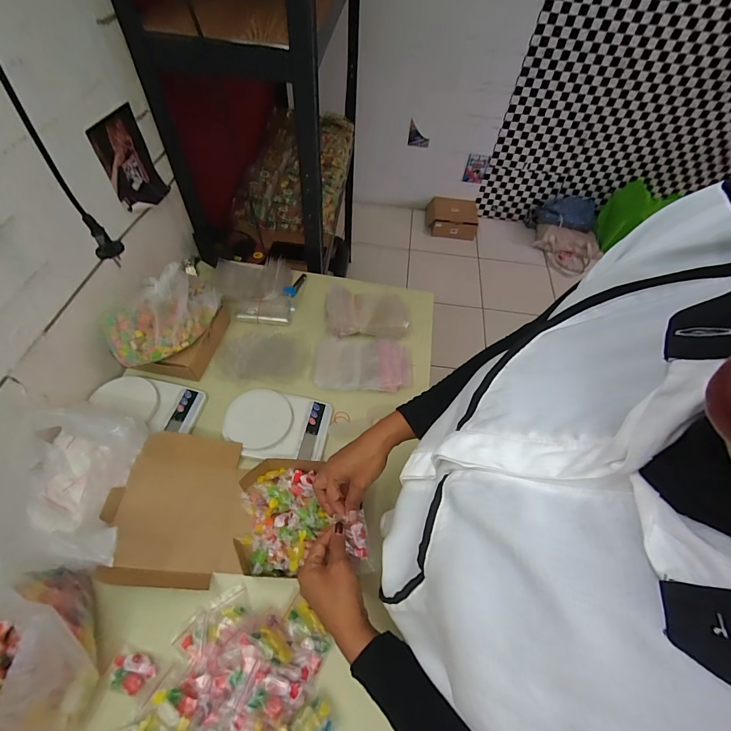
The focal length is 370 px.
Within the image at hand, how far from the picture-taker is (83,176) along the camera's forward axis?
56.5cm

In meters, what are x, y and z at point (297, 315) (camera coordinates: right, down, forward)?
(-0.149, -0.110, 0.806)

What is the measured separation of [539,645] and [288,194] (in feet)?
4.065

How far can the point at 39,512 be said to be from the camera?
20.77 inches

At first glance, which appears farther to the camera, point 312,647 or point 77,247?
point 77,247

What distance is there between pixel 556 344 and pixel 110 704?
66.4 cm

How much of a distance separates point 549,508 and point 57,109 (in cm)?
72.3

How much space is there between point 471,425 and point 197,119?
864mm

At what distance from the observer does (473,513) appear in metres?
0.249

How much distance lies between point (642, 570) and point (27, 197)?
0.738 meters

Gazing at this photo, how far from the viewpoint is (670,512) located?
163 millimetres

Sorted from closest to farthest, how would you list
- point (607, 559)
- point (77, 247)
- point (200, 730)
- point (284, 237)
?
point (607, 559) → point (200, 730) → point (77, 247) → point (284, 237)

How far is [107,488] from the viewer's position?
0.546 meters

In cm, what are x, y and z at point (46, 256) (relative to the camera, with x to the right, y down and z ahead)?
(-46.3, -15.9, 53.1)

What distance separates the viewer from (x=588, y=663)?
0.168 metres

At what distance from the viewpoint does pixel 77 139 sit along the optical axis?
1.755 feet

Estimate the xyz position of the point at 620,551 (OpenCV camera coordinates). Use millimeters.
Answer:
(122, 89, 175)

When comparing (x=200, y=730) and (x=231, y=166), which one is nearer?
(x=200, y=730)

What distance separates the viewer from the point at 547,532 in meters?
0.206

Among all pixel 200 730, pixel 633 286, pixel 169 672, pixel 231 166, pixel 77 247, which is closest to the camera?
pixel 633 286

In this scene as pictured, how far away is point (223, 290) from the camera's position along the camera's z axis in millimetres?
818

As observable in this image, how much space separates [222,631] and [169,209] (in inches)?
30.47

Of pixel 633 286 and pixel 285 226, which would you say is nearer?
pixel 633 286
